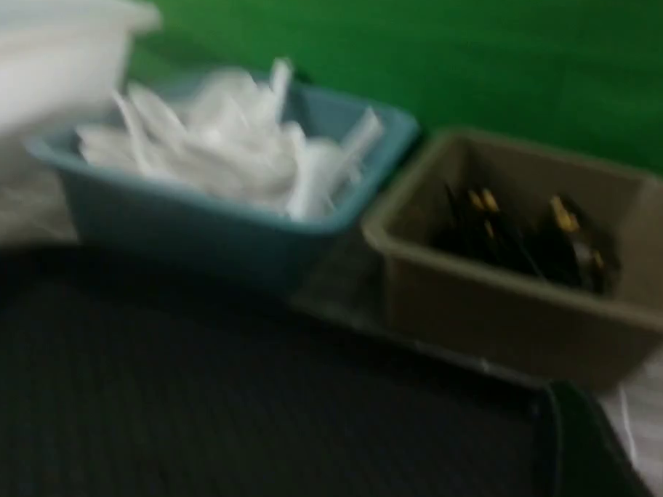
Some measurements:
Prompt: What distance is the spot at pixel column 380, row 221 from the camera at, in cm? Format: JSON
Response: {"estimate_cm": 42.7}

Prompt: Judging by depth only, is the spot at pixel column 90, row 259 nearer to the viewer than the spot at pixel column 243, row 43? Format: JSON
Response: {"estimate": true}

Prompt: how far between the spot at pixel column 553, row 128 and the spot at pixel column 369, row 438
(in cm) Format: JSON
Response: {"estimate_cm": 36.5}

